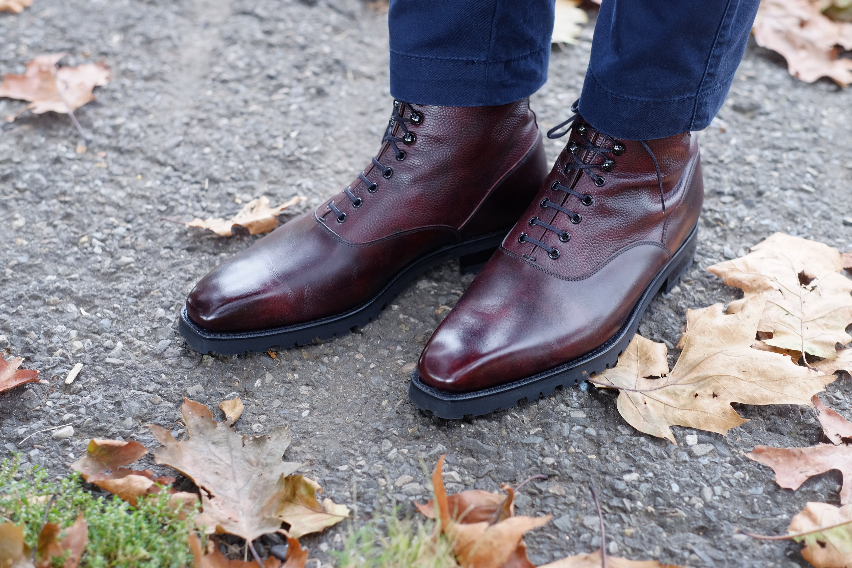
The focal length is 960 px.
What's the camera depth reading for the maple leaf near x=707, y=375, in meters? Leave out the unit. 0.700
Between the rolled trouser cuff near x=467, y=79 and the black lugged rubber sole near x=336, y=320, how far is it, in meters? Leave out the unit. 0.211
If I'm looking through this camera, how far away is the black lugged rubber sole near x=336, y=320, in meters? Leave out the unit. 0.754
